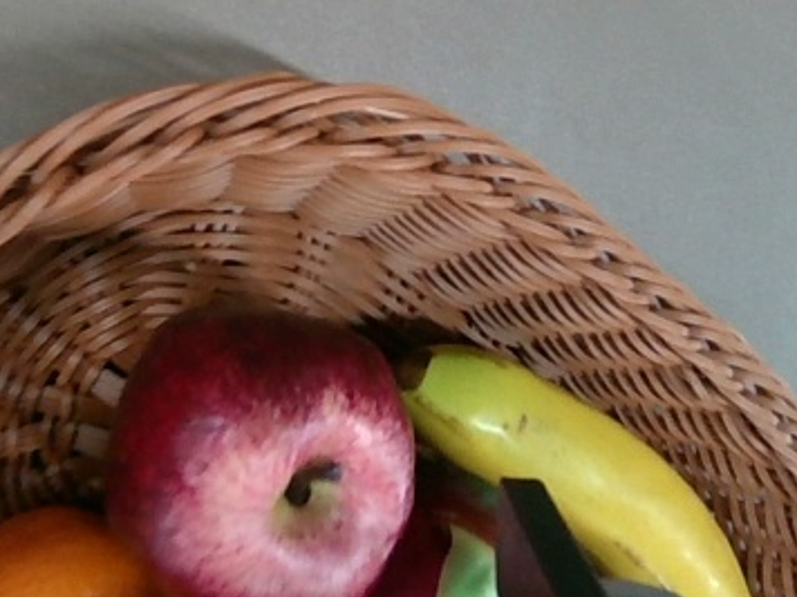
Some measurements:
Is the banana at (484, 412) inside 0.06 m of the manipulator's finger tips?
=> No
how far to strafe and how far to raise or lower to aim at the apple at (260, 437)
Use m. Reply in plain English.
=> The horizontal and vertical correction to target the apple at (260, 437) is 0.003 m to the right and 0.014 m up.
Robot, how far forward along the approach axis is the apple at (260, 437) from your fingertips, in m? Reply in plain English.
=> In the gripper's forward direction, the gap from the tips to the apple at (260, 437) measures 0.011 m.
